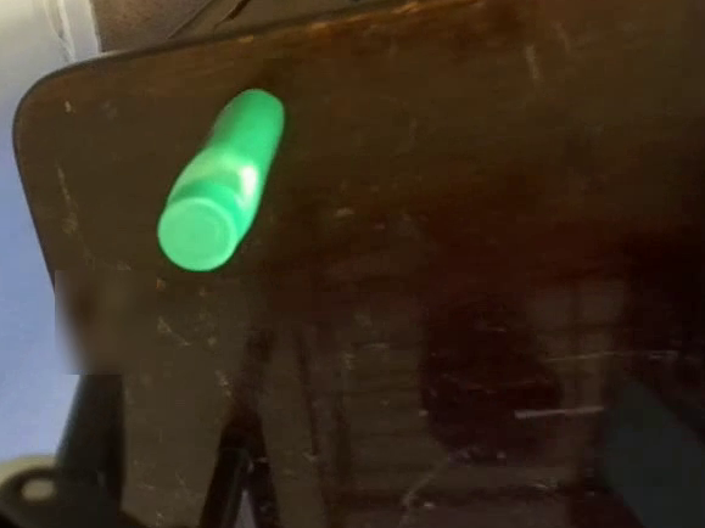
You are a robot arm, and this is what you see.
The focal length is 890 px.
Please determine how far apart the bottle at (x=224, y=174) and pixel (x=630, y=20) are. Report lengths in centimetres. 14.7 cm.
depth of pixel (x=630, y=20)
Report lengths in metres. 0.311 m.
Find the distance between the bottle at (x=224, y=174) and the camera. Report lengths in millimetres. 253 mm.
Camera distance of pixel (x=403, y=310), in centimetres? 35.9 cm.
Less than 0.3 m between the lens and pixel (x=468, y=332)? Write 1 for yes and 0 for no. 0
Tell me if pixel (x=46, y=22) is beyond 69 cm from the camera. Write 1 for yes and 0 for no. 1
